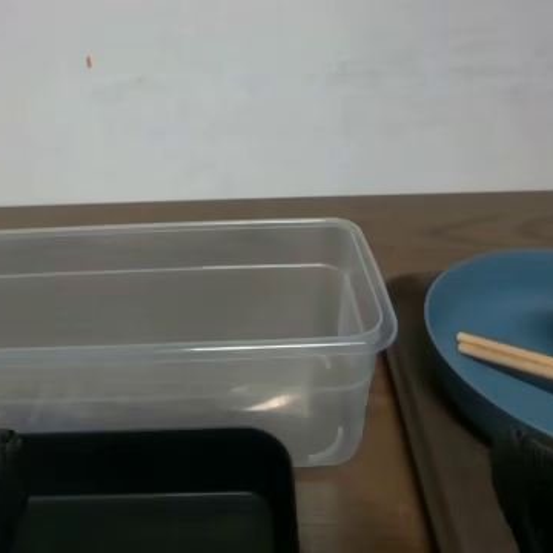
[INFO] jaw tip to the dark-blue plate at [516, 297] distance: 13.7 inches
